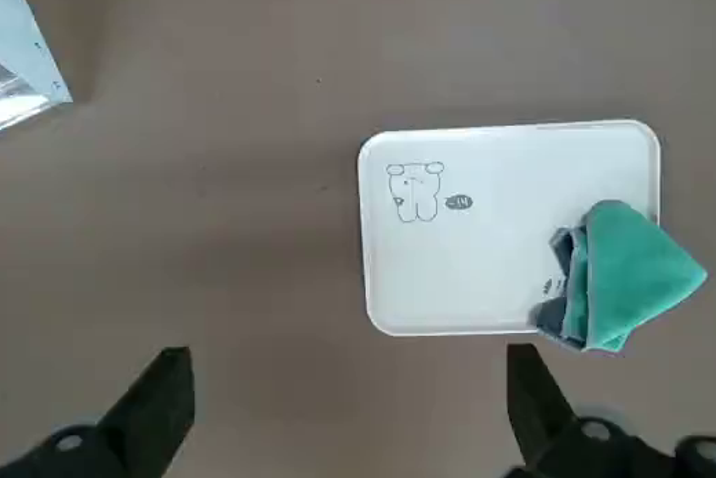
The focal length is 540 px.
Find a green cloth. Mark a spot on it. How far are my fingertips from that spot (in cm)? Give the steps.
Where the fingertips would meet: at (354, 348), depth ~ 15.6 cm
Green cloth: at (628, 275), depth ~ 51.6 cm
Ahead = object depth - fingertip depth = 51.6 - 15.6 = 36.0 cm
Right of the fingertips ~ 24.6 cm
Down from the fingertips ~ 5.6 cm
Distance = sqrt(ahead**2 + right**2 + down**2) = sqrt(36.0**2 + 24.6**2 + 5.6**2) = 44.0 cm
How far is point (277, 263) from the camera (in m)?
0.580
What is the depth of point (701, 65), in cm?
53.3
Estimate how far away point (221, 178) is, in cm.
57.3
